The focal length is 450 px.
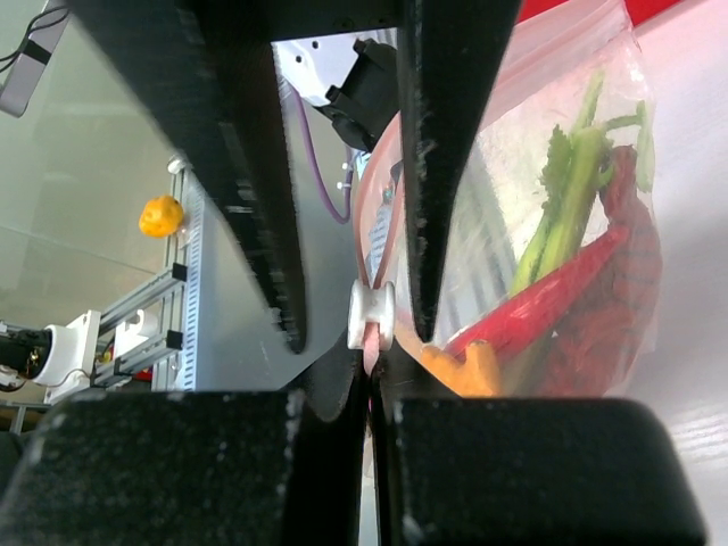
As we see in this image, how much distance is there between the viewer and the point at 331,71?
0.388m

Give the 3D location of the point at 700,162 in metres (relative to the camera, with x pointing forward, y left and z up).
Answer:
(0.338, -0.254, 0.088)

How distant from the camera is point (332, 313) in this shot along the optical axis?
52.8cm

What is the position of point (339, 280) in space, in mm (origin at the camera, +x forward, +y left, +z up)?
(537, 36, -5)

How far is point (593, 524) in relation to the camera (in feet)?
0.093

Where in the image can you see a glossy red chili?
[546,306]

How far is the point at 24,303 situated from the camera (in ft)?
3.645

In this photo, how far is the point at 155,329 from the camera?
72.2cm

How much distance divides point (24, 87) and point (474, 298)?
0.569 meters

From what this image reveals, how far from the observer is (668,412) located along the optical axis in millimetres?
305

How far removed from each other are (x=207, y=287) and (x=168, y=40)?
651mm

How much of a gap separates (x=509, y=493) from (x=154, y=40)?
0.074 m

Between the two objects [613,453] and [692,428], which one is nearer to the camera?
[613,453]

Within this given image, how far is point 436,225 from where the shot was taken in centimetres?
9.4

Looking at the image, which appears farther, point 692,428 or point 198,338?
point 198,338

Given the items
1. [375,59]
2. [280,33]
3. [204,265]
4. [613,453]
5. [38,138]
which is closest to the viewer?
[613,453]

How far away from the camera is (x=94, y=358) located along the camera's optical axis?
0.775 meters

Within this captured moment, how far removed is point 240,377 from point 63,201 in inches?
32.82
